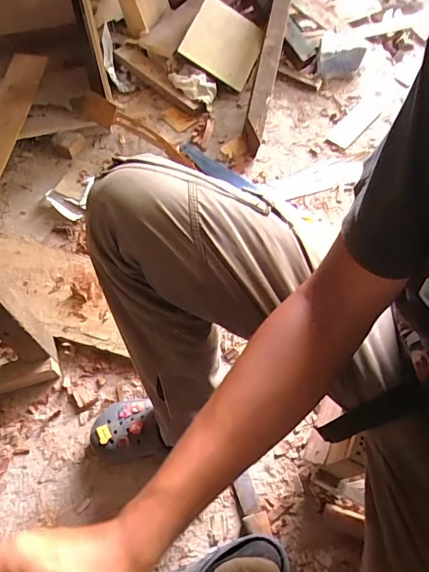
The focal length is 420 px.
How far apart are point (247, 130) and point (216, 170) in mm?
134

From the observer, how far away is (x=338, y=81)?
48.12 inches

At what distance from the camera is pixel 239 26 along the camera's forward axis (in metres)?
1.238

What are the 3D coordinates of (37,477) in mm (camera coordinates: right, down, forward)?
(-311, 336, 716)

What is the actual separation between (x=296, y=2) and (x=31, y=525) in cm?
141.8

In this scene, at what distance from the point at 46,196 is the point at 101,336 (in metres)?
0.404

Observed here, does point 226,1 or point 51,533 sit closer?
point 51,533

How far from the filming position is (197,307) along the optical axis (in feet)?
1.549

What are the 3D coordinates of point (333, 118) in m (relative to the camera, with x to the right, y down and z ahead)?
(0.318, -0.447, 1.163)

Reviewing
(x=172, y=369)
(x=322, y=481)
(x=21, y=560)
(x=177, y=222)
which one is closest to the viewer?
(x=21, y=560)

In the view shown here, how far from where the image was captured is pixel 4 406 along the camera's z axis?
761 millimetres

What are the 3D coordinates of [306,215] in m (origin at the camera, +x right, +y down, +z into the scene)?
(0.216, -0.165, 1.008)

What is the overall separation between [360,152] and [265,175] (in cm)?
25.1

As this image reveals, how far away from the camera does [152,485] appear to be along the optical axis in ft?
1.048

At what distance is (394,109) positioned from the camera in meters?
1.171

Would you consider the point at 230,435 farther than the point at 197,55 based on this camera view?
No

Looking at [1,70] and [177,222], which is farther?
[1,70]

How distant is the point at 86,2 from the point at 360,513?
126.0 cm

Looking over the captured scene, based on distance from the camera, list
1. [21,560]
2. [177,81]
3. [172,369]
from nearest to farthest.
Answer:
[21,560]
[172,369]
[177,81]

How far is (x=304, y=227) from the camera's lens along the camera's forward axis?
0.993 metres

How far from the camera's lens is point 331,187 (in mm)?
1050

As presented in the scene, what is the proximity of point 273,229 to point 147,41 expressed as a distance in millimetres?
963

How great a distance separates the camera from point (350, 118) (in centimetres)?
115.7
